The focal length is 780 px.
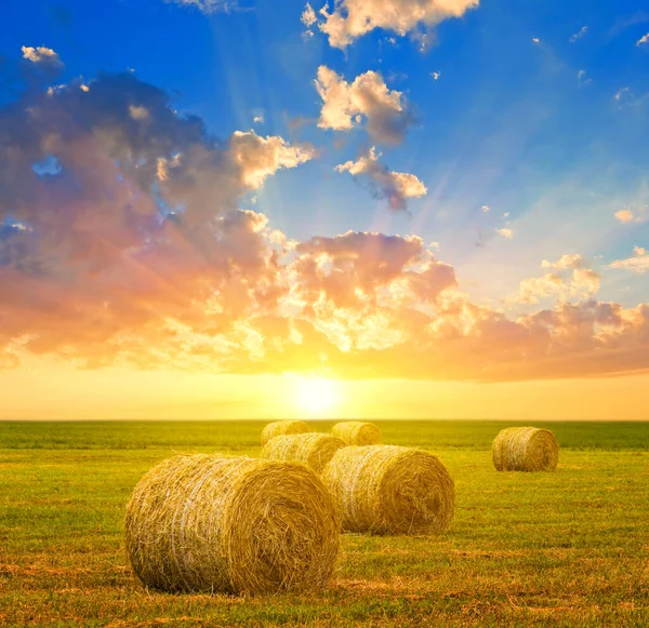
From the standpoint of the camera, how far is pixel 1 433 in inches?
2717

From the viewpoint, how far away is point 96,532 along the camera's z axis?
1580cm

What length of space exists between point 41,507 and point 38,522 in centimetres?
260

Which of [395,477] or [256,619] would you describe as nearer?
[256,619]

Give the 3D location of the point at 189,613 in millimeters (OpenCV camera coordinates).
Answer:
(-1576, 3507, 9156)

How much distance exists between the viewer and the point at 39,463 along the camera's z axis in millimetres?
35875

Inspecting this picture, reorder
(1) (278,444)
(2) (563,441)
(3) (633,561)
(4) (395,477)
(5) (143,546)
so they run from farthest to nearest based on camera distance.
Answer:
(2) (563,441), (1) (278,444), (4) (395,477), (3) (633,561), (5) (143,546)

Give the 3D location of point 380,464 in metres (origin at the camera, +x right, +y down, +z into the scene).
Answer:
(1.20, 3.25, 16.91)

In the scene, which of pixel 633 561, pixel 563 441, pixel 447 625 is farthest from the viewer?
pixel 563 441

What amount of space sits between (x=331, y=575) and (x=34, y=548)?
19.5ft

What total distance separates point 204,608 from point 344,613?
1.68 meters

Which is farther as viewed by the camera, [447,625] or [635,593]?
[635,593]

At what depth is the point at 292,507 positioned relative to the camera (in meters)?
11.4

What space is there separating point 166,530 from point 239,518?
983mm

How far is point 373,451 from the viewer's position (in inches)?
686

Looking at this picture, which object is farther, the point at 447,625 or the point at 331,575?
the point at 331,575

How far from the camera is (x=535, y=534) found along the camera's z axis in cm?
1546

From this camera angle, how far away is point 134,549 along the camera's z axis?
10.6 meters

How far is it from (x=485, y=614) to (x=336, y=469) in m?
7.84

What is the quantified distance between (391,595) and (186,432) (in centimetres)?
6968

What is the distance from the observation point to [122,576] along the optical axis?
37.4 feet

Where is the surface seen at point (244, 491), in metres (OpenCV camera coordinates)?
(-1.10, 2.46, 10.85)

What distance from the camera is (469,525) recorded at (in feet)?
55.3
